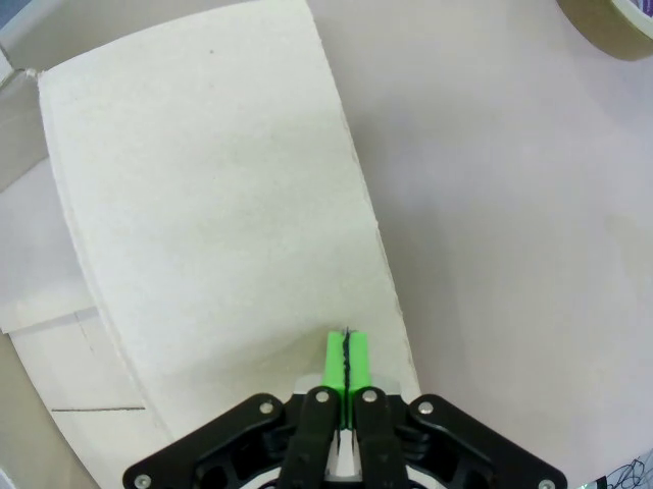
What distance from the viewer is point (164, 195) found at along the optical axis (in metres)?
0.126

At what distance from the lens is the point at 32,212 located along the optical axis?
0.226 m

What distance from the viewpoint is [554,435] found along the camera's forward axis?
24.7 cm

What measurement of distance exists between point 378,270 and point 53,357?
12.09 inches

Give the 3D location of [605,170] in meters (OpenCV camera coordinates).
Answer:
(0.187, -0.056, 0.198)

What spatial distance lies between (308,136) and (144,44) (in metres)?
0.079

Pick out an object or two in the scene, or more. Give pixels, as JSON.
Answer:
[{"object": "tape", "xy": [612, 24]}]

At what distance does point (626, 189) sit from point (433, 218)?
0.152 meters

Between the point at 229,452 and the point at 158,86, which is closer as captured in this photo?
the point at 229,452

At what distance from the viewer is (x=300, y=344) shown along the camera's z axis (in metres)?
0.145

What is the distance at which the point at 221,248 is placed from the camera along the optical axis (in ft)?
0.430

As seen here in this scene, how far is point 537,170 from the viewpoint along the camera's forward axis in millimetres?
203

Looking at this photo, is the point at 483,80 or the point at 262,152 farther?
the point at 483,80

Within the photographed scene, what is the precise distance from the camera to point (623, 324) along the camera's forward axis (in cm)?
22.1

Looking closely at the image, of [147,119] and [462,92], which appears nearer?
[147,119]

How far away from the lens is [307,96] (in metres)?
0.134

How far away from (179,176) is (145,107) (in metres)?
0.033

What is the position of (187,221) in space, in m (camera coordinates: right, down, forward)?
(-0.053, -0.011, 0.127)
